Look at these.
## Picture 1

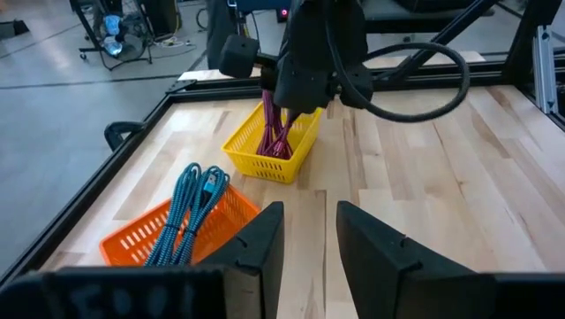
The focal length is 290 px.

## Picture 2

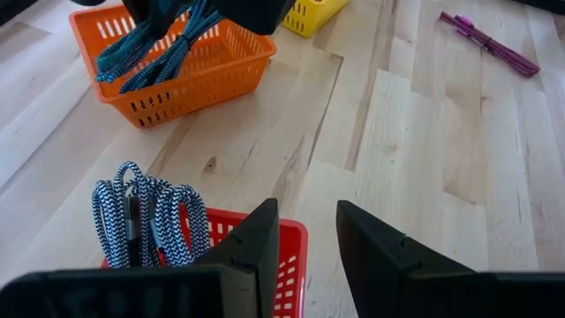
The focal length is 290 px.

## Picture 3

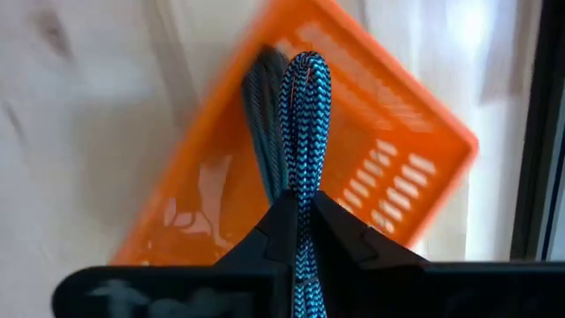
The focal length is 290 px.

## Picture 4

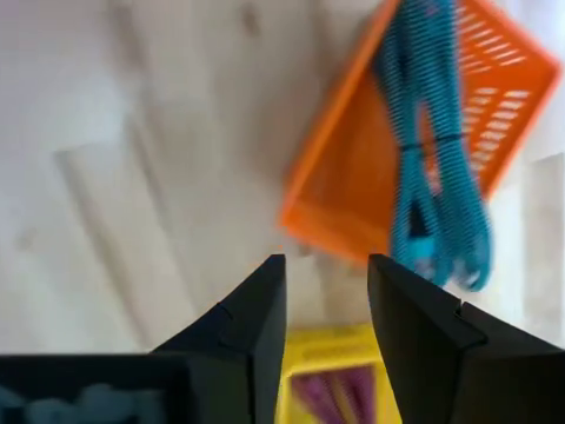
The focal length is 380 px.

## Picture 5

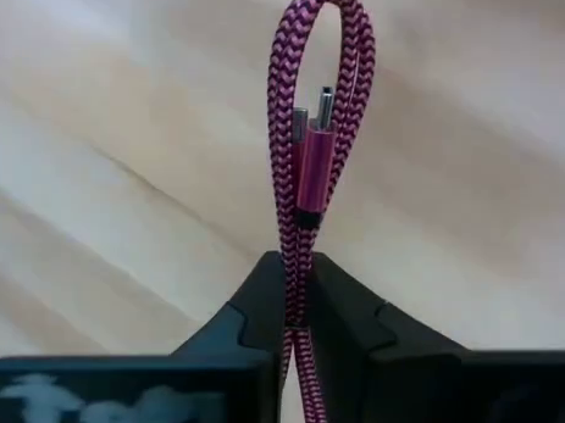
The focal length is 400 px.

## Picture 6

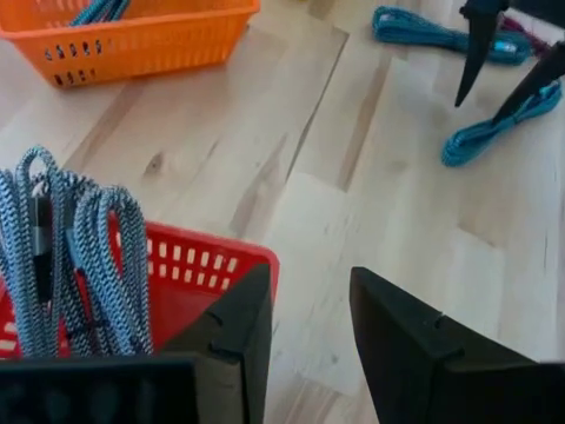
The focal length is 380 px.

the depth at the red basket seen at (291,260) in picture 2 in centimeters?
Somewhere near 17.9 centimetres.
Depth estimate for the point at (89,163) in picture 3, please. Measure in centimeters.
The camera is 13.4 centimetres from the point at (89,163) in picture 3.
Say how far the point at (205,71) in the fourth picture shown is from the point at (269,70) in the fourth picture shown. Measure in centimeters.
The distance is about 3.7 centimetres.
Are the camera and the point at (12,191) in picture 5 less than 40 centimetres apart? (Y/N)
Y
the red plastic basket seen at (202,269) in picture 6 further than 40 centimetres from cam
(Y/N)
N
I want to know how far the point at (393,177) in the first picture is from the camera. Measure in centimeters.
I'd say 40.8 centimetres.
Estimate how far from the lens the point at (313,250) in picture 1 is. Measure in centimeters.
33.5 centimetres or so.
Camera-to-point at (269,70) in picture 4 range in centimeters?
Roughly 22.9 centimetres from the viewpoint.
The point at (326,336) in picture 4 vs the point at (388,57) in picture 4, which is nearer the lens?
The closer one is the point at (388,57) in picture 4.
